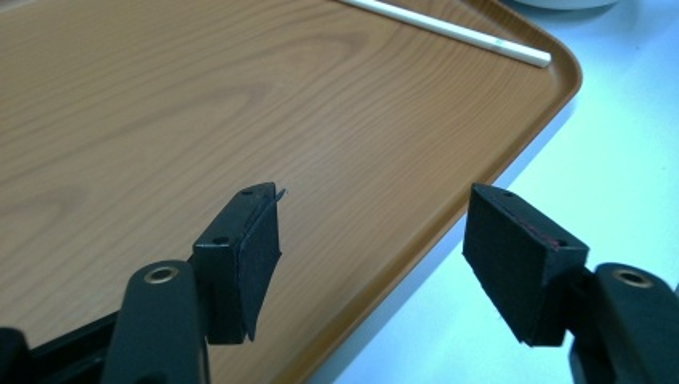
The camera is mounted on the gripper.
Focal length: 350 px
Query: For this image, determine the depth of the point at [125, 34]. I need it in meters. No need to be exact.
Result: Estimated at 0.20 m.
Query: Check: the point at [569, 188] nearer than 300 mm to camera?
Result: Yes
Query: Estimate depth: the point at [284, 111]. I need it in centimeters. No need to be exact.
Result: The camera is 19 cm from the point at [284, 111].
